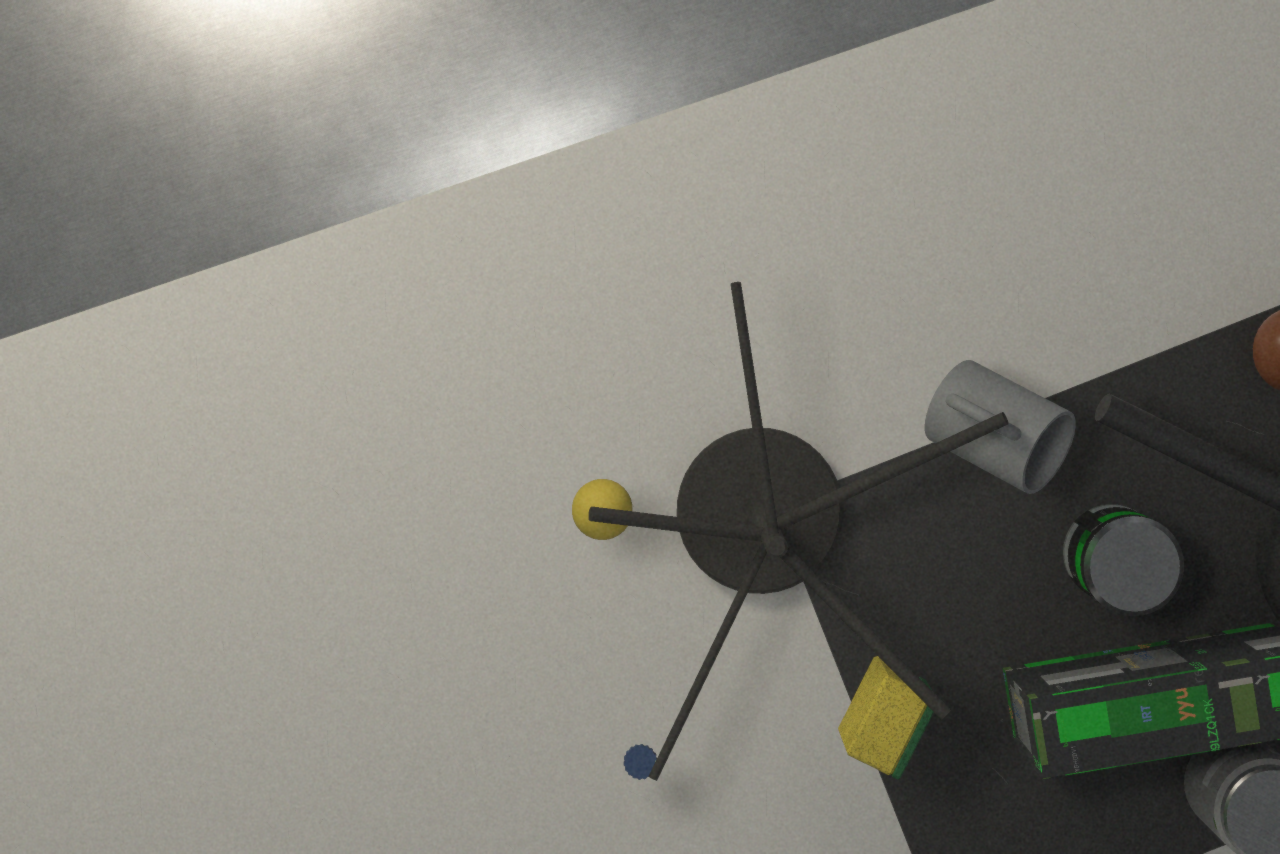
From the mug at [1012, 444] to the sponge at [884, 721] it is 0.2 meters.
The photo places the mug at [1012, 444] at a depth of 2.0 meters.
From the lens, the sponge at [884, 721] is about 1.9 meters away.
